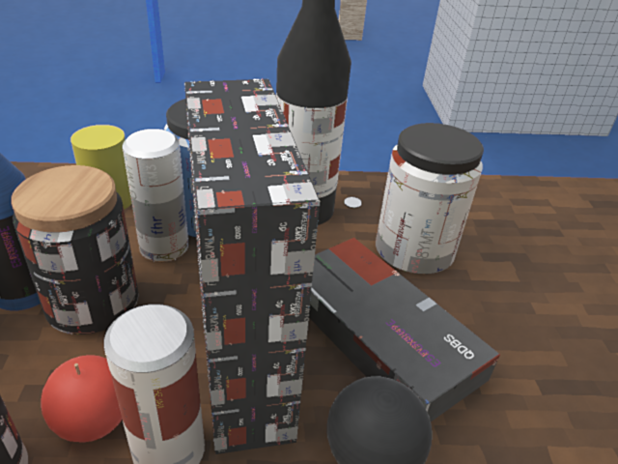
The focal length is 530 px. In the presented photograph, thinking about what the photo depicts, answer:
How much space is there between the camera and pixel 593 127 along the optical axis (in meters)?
2.578

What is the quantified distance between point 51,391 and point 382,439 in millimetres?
233

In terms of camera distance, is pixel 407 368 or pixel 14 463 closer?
pixel 14 463

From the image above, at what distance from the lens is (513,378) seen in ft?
1.567

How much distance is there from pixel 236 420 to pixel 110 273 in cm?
17.0

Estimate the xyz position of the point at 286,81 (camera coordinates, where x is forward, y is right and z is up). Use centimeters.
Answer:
(53.3, -2.3, 15.0)

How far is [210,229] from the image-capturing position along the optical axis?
0.882 feet

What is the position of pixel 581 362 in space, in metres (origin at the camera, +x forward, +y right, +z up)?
(0.498, 0.246, -0.118)

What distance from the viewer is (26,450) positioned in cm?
38.7

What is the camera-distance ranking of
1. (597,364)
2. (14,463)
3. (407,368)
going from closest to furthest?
1. (14,463)
2. (407,368)
3. (597,364)

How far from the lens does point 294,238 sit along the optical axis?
0.934 ft

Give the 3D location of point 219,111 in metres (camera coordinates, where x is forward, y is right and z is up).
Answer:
(0.347, -0.059, 0.079)

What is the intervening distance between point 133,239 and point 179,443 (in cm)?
29.6

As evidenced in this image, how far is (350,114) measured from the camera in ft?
8.663

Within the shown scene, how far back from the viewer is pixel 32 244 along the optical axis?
410mm

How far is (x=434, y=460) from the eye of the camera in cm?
41.0

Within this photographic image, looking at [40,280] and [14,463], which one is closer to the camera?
[14,463]

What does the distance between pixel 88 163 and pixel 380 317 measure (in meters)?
0.361

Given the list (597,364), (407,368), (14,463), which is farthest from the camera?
(597,364)

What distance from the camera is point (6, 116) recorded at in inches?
94.89

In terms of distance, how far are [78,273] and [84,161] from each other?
0.200 metres

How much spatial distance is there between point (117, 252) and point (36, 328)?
0.118 metres

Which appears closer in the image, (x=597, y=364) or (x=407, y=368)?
(x=407, y=368)
